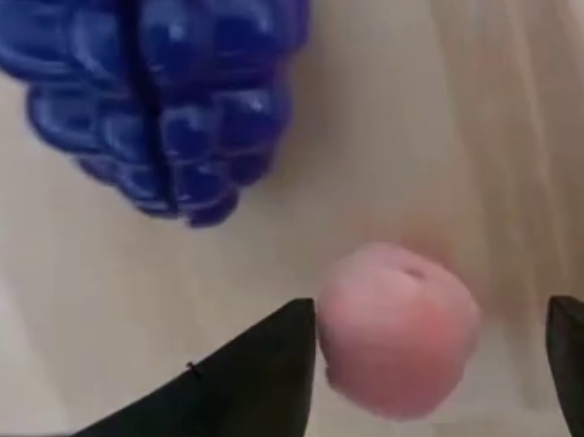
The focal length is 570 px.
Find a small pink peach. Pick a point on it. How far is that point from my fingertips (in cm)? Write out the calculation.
Where the fingertips would meet: pixel (429, 321), depth ≈ 10.9 cm
Small pink peach: pixel (400, 331), depth ≈ 10.1 cm
Ahead = object depth - fingertip depth = 10.1 - 10.9 = -0.8 cm
Right of the fingertips ≈ -0.6 cm
Down from the fingertips ≈ 0.1 cm
Total distance = √(ahead² + right² + down²) = √((-0.8)² + (-0.6)² + 0.1²) = 1.0 cm
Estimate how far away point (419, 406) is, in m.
0.107
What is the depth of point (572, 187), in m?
0.108
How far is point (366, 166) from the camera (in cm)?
11.5
